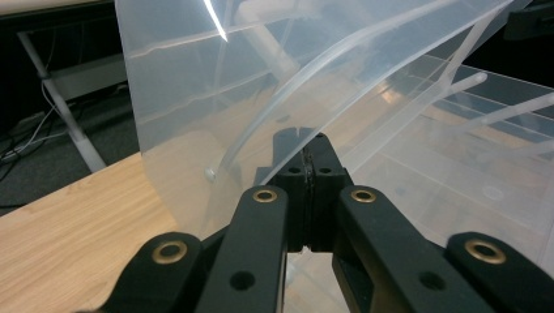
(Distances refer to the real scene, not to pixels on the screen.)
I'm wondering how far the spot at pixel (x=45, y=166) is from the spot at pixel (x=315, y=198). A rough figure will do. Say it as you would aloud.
One hundred seventy-seven centimetres.

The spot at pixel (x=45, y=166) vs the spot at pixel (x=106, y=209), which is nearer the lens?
The spot at pixel (x=106, y=209).

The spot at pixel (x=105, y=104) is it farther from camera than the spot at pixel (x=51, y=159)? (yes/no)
Yes.

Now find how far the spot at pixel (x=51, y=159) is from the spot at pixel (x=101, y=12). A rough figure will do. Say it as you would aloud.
Ninety-one centimetres.

